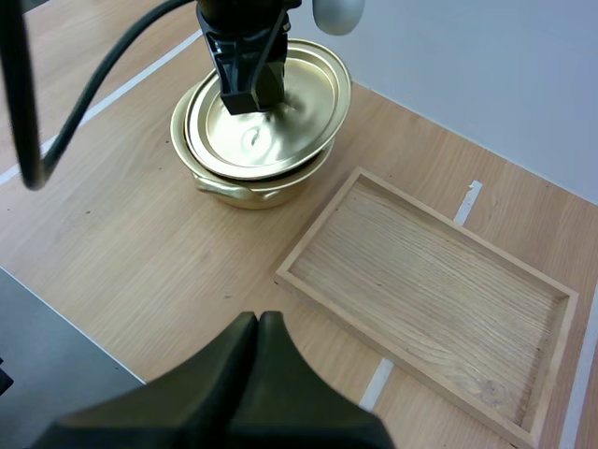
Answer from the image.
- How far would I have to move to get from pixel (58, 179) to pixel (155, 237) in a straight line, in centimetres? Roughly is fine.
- 14 cm
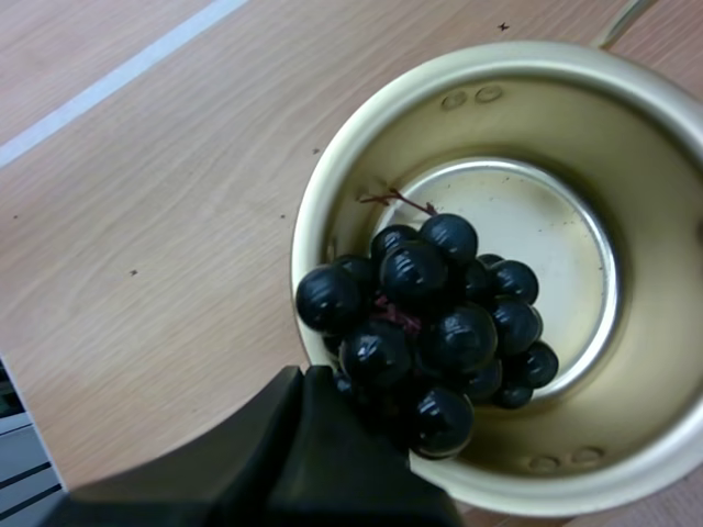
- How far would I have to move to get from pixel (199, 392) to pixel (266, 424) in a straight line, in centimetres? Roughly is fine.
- 16 cm
